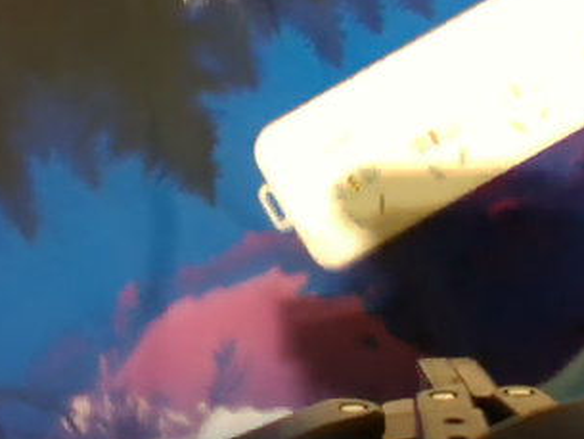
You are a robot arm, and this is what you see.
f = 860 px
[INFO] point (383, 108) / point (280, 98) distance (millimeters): 52
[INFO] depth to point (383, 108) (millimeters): 390
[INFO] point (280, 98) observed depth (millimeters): 411
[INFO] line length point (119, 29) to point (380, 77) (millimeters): 124
